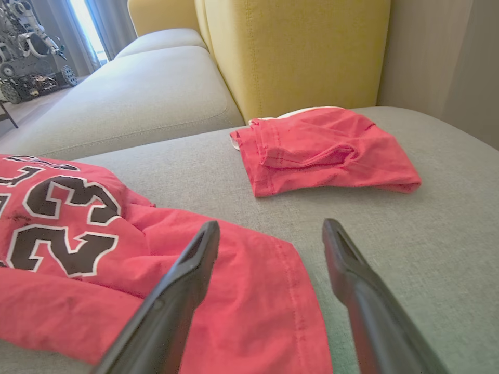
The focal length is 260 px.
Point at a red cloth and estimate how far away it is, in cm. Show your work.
Location: (324, 150)
Edges: (240, 154), (402, 149)
Apparent size = sqrt((402 - 240)**2 + (154 - 149)**2) = 162 px
Actual size ~ 16.0 cm
Distance = focal length * actual size / apparent size = 260 * 16.0 / 162 = 25.7 cm
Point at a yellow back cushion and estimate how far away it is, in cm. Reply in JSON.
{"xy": [298, 52], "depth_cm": 48.9}
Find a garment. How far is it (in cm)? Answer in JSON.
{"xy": [37, 302], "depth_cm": 15.6}
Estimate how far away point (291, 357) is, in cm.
13.8
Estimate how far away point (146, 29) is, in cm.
232.7
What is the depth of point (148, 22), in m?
2.296
